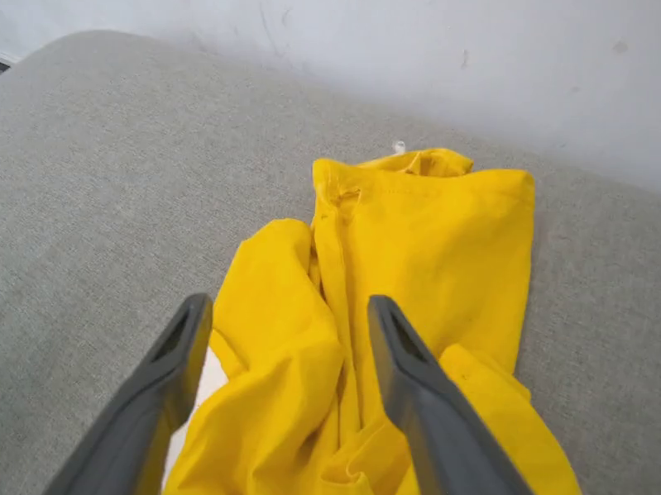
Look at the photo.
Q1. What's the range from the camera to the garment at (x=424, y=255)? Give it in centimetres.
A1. 24 cm

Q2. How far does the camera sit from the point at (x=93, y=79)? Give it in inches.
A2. 17 in

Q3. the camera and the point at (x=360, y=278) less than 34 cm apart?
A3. yes

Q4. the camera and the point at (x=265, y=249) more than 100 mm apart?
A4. yes

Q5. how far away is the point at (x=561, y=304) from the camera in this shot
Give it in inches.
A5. 10 in

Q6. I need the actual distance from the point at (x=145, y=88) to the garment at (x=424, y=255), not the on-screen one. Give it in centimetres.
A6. 36 cm

